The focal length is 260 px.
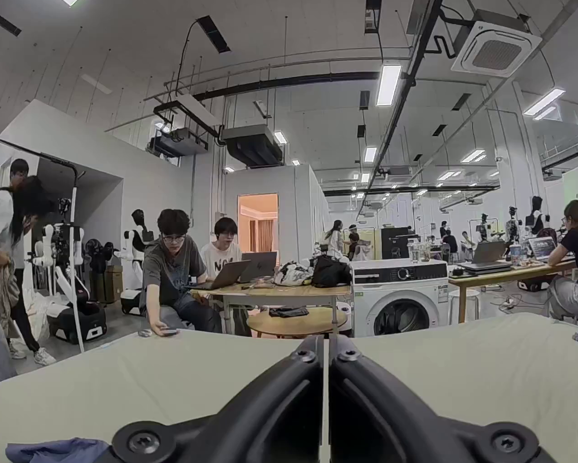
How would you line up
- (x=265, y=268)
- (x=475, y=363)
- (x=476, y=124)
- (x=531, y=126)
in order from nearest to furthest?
(x=475, y=363) < (x=265, y=268) < (x=531, y=126) < (x=476, y=124)

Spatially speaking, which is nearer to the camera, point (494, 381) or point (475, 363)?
point (494, 381)

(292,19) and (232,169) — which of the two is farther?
(232,169)

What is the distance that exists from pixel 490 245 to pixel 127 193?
560.3 centimetres

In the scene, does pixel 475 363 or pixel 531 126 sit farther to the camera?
pixel 531 126

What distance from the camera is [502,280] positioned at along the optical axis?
1.209m

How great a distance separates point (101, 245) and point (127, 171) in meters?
1.525

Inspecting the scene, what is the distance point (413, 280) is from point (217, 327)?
4.401 ft

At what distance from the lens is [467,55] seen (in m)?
2.196

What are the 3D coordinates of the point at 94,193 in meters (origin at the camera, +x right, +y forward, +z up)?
(-4.071, 4.410, 0.740)

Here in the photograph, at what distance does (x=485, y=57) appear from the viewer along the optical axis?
2.118 m

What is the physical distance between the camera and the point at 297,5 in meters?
3.508

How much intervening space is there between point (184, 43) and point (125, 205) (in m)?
3.579

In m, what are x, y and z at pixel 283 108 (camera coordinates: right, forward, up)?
(-0.239, 7.170, 3.671)

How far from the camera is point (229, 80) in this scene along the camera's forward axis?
5503mm

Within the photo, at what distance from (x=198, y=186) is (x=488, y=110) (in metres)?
7.999

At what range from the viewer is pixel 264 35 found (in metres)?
4.312

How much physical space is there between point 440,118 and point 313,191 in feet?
16.657

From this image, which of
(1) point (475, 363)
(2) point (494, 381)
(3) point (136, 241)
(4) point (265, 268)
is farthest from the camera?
(3) point (136, 241)

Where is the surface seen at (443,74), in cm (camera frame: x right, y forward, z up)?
(381.8, 494.4, 401.7)

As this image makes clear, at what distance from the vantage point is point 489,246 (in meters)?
1.568

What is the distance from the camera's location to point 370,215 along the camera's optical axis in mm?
8080

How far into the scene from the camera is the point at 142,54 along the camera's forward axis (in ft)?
14.382
